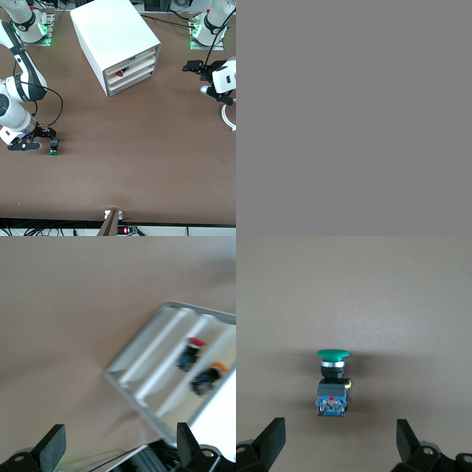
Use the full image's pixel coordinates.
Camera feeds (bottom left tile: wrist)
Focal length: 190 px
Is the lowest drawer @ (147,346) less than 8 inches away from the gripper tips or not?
No
